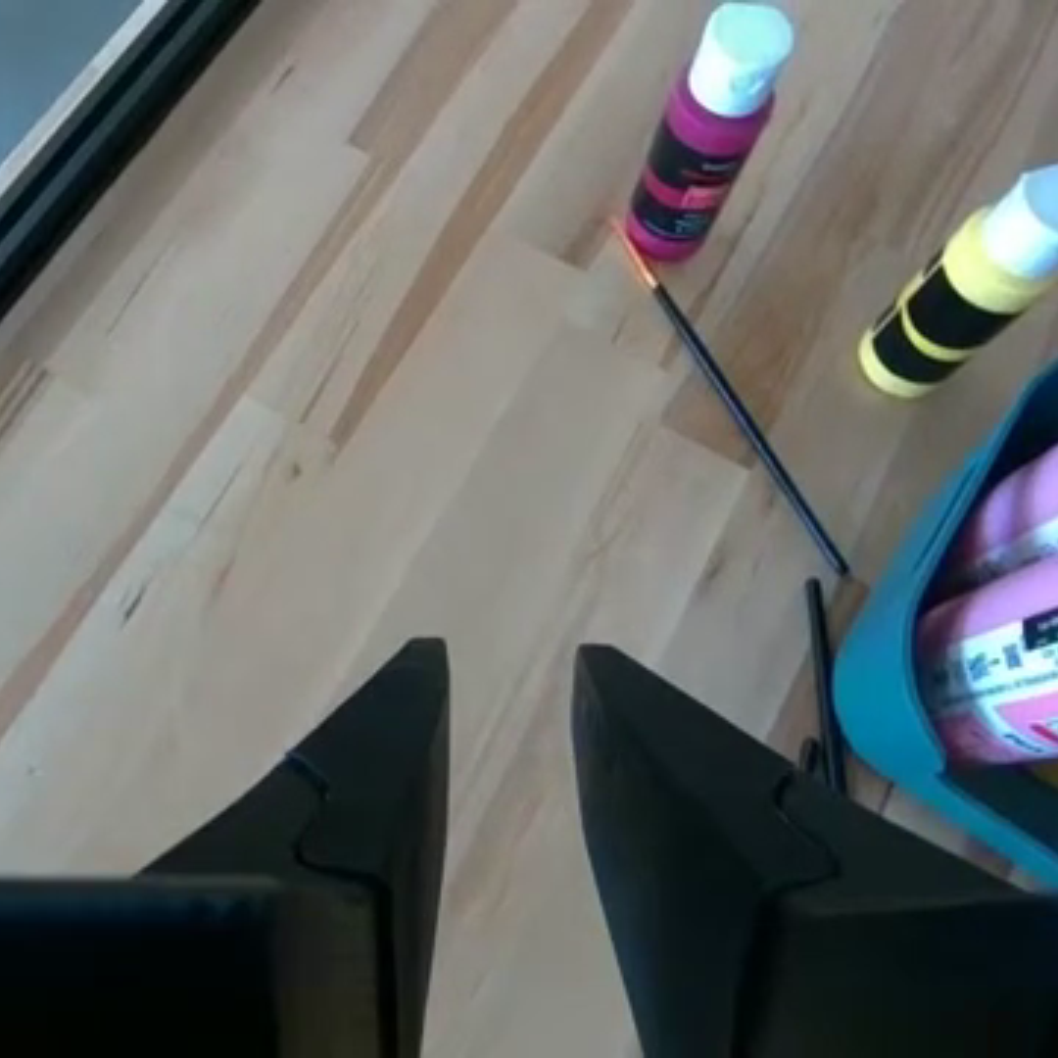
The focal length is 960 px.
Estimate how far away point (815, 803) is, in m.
0.07
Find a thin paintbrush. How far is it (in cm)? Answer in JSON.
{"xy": [674, 312], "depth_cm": 36.7}
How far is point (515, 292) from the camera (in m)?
0.37
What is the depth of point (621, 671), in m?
0.10
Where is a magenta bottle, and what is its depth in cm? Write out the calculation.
Location: (721, 104)
Edges: (668, 111), (750, 152)
Span in pixels = √((750 − 668)² + (152 − 111)²) = 92 px
Real span ≈ 3.1 cm
Distance = focal length × real span ÷ span in pixels = 960 × 3.1 ÷ 92 = 32.3 cm
